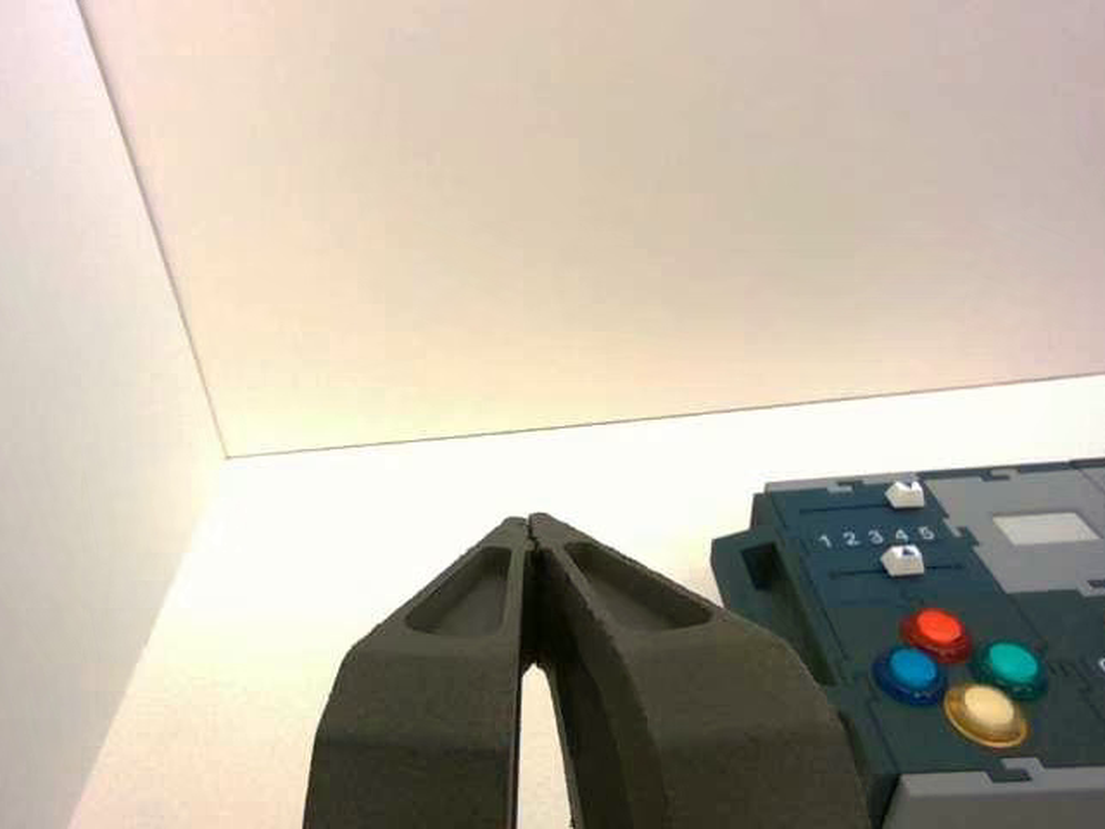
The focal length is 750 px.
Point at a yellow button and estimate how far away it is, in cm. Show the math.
Pixel: (983, 712)
Opposite edges: (966, 736), (1005, 697)
Apparent size = sqrt((1005 - 966)^2 + (736 - 697)^2) = 55 px
True size: about 2.6 cm
Depth = focal length * true size / apparent size = 750 * 2.6 / 55 = 35.5 cm
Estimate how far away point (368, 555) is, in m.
0.61
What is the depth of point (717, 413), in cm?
71.9
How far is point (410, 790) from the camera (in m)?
0.07
